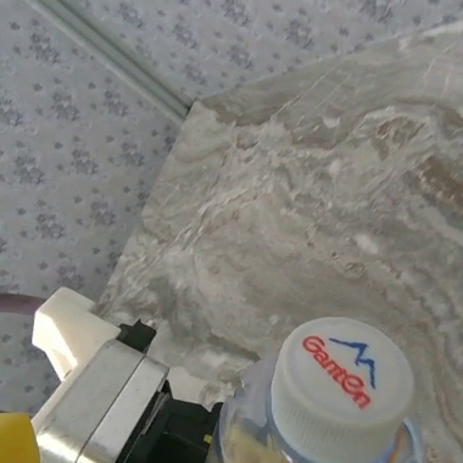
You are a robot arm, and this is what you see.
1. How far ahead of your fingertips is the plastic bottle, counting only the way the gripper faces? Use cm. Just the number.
0.7
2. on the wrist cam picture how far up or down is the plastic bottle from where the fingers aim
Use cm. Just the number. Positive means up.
-1.5
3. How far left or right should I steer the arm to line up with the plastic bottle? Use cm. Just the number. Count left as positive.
-1.1
